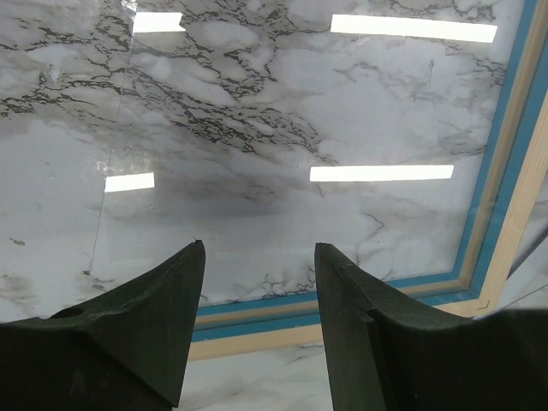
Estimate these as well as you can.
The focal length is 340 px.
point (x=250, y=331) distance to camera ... 182 mm.
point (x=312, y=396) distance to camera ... 249 mm.
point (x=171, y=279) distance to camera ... 101 mm.
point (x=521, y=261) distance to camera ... 214 mm.
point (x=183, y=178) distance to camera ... 155 mm.
